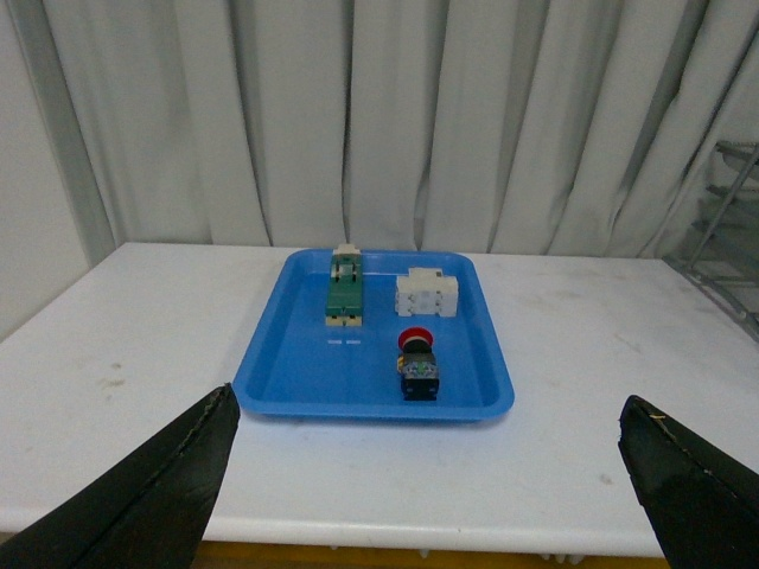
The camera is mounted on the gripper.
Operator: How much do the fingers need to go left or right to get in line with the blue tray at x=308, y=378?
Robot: left 82mm
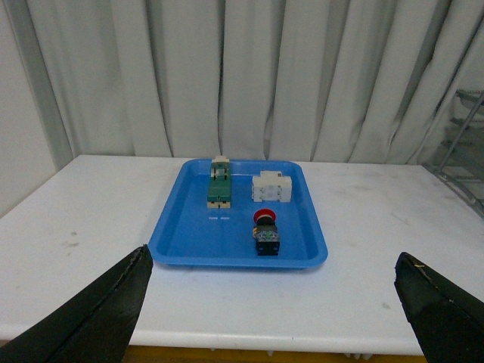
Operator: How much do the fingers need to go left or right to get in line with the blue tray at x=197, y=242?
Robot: left 80mm
